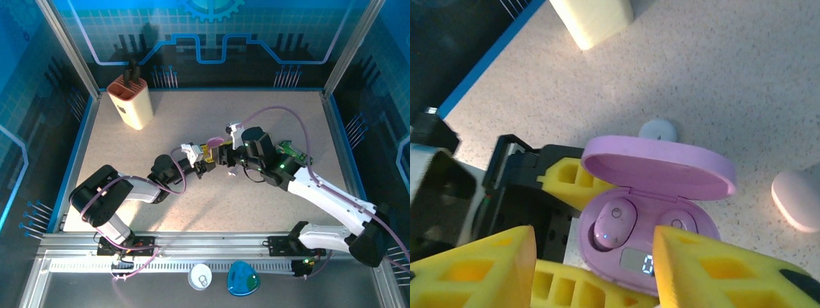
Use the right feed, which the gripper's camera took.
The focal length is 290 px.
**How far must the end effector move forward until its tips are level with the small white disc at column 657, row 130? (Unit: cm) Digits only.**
26.9

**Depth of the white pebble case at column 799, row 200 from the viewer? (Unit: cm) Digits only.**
26.7

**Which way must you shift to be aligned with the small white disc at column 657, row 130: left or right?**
right

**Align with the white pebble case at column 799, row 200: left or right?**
right

